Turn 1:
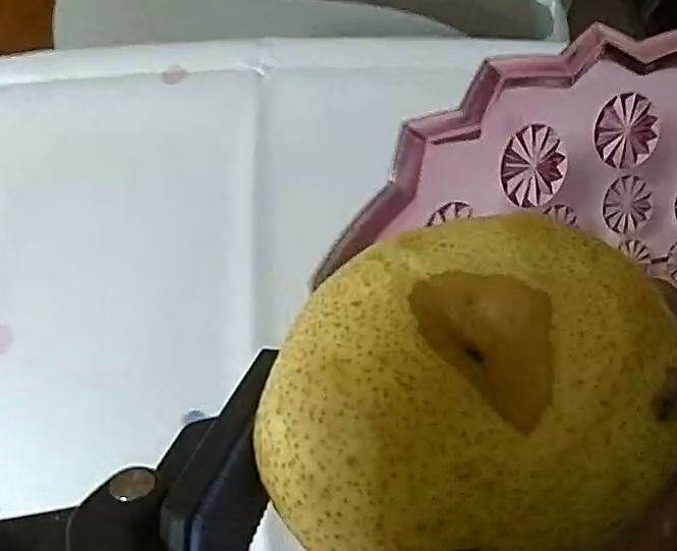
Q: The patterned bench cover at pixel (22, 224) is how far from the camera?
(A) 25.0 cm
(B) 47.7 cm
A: (A)
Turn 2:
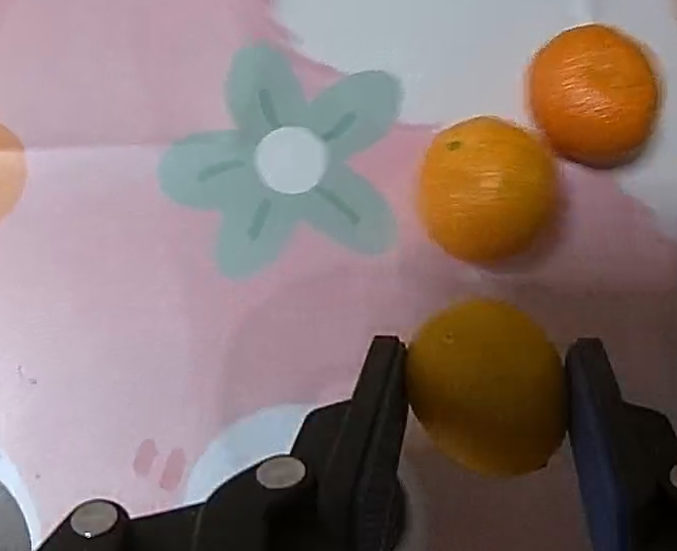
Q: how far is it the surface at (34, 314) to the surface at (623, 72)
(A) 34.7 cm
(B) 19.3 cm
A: (B)
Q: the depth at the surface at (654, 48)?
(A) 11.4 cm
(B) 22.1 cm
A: (B)
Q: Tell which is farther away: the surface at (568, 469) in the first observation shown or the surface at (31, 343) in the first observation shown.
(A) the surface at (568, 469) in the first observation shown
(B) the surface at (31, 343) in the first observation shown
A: (B)
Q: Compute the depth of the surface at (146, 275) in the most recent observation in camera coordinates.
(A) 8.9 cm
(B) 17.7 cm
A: (B)
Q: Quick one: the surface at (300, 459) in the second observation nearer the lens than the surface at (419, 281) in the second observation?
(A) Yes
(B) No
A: (A)
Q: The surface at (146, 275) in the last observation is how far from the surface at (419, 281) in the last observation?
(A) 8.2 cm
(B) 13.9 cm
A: (A)
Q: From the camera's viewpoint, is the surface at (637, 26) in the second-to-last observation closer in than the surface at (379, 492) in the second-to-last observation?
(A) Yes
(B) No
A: (B)
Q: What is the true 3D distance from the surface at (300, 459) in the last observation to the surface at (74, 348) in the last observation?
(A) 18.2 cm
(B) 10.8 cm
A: (B)
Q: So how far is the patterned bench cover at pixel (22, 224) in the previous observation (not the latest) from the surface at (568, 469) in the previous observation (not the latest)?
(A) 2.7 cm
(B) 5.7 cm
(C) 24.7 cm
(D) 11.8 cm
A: (C)
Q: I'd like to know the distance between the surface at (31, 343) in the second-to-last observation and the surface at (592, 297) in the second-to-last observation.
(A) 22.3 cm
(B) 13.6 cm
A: (A)
